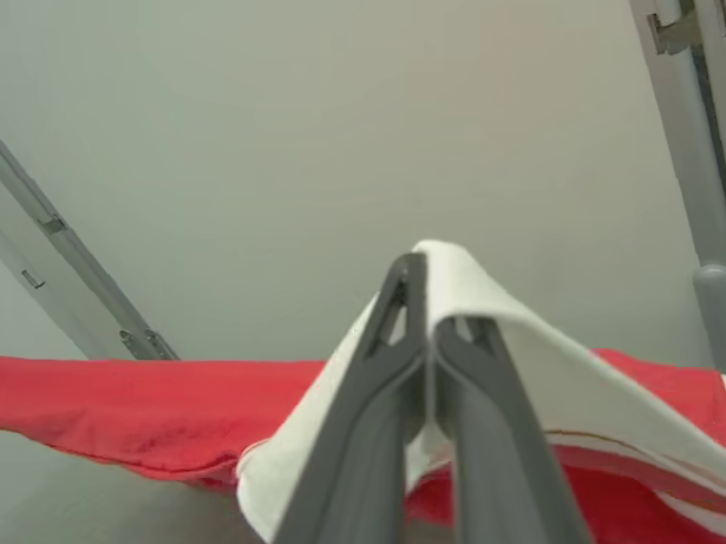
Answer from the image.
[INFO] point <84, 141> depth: 0.876 m.
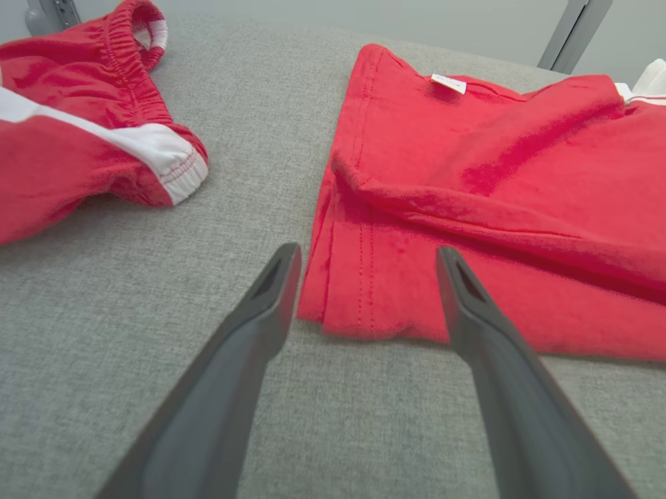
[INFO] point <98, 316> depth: 0.132 m.
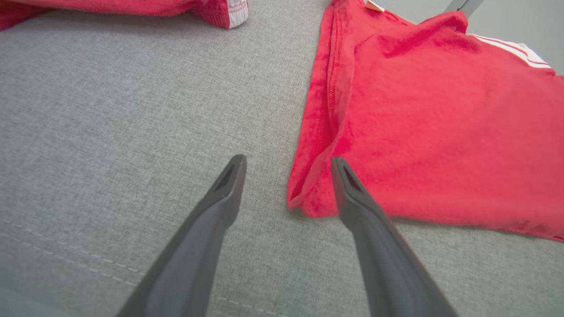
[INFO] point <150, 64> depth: 0.149 m.
